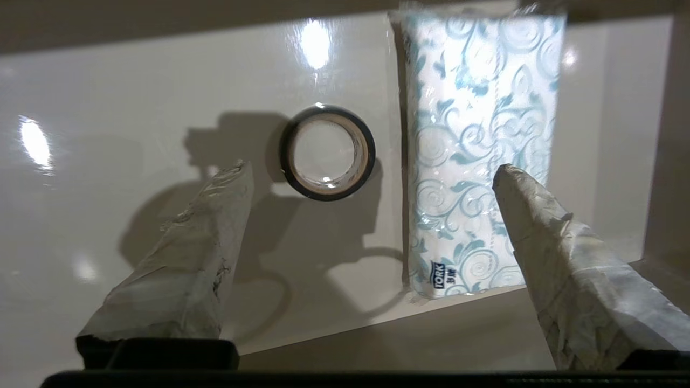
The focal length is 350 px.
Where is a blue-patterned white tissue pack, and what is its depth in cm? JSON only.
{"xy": [482, 60], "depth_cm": 21.8}
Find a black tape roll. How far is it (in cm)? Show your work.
Pixel: (331, 190)
Edge pixels: (280, 140), (372, 166)
Apparent span = √((372 − 280)² + (166 − 140)²) = 96 px
True span ≈ 6.9 cm
Distance from the camera = focal length × true span ÷ apparent span = 350 × 6.9 ÷ 96 = 25.2 cm
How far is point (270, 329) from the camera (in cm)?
28.0
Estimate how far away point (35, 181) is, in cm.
22.5
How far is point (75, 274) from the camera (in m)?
0.244
